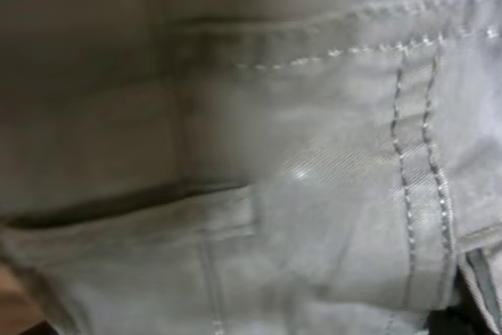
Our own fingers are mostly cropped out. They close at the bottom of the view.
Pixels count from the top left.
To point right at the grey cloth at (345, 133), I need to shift 19 mm to the right and 46 mm up.
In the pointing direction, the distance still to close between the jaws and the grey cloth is 12 mm.
